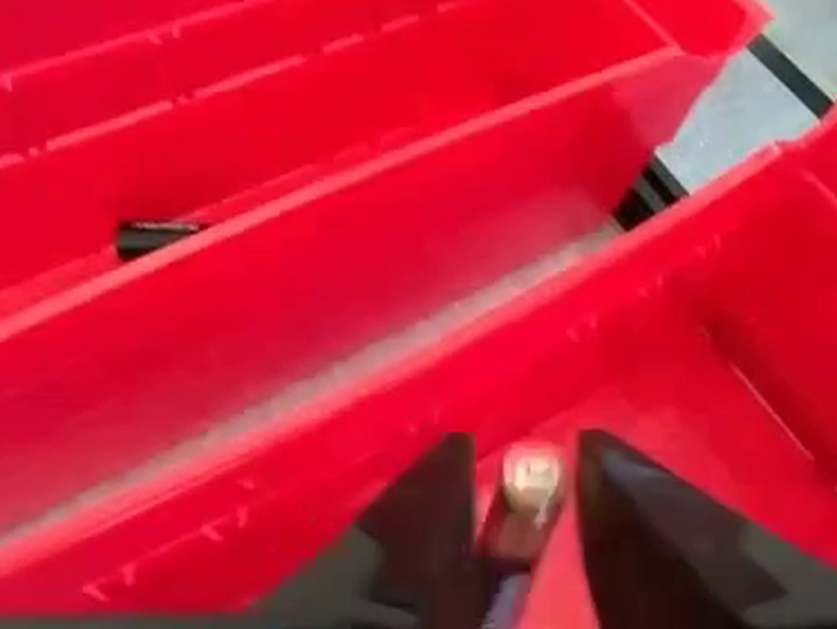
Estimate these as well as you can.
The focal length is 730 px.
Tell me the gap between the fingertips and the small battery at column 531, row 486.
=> 1.5 cm
